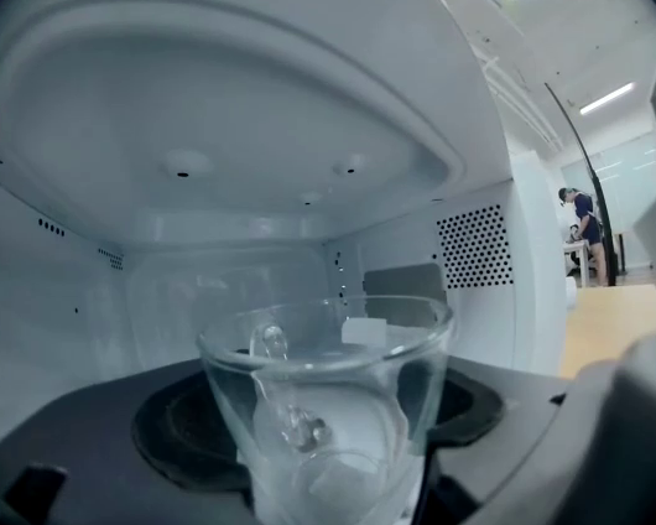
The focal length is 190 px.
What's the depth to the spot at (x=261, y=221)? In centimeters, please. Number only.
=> 20.4
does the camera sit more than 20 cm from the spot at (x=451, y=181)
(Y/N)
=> N.
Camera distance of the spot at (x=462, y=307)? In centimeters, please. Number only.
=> 14.8
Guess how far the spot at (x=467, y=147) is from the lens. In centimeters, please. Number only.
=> 7.1
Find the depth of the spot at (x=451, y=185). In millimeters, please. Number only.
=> 120
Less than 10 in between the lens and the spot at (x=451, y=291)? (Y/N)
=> Y.
